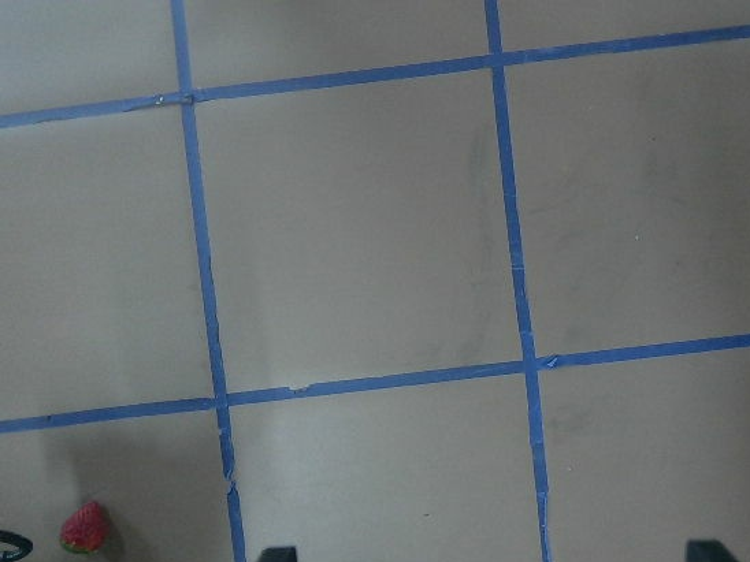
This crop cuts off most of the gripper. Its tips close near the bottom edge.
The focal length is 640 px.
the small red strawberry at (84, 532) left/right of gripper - left
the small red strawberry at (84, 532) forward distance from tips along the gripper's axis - 0.301 metres
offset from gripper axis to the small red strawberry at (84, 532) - 0.282 metres to the left and 0.127 metres down
